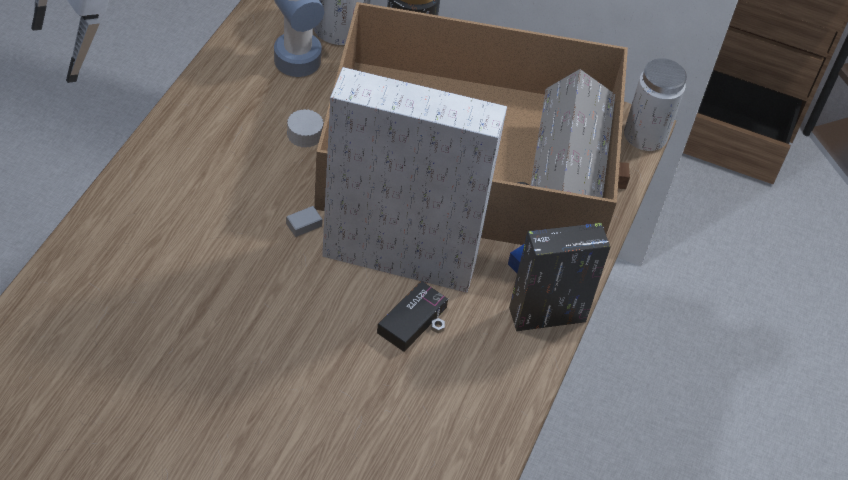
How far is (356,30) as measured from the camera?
1.964 metres

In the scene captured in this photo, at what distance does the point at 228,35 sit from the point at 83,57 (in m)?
0.365

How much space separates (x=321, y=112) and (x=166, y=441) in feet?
1.911

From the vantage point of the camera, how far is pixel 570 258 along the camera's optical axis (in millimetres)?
1639

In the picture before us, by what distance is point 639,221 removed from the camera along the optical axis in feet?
8.990

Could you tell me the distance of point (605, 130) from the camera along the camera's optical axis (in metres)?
1.874

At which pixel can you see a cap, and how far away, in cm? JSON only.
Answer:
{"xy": [304, 128], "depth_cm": 190.2}

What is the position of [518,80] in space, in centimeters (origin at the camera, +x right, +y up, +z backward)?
(14.3, 24.1, -200.6)

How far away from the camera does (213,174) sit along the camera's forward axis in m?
1.867

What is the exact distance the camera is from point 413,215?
1.682m

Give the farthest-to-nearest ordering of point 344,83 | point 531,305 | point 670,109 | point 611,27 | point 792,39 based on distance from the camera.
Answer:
point 792,39, point 611,27, point 670,109, point 531,305, point 344,83

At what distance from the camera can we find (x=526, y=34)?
6.341 feet

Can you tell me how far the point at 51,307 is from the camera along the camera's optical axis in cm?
170.5

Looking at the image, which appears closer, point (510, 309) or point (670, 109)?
point (510, 309)

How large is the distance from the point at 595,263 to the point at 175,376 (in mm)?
543

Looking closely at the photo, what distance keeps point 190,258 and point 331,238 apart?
0.191 m

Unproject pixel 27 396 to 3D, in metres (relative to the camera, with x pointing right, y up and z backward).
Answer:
(-0.484, -0.191, -1.622)

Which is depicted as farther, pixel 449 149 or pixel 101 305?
pixel 101 305
